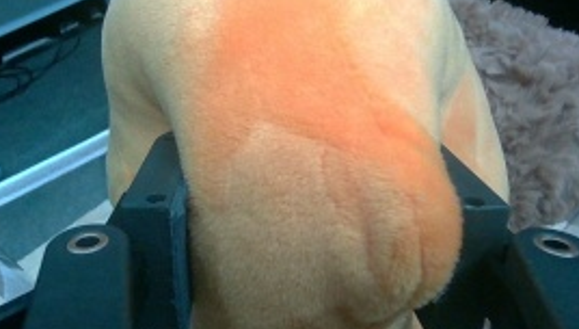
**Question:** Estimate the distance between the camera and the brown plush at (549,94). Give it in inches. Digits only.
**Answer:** 8.0

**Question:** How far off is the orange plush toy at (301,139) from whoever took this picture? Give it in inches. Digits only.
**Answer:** 3.1

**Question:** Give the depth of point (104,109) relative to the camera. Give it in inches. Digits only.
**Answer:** 63.1

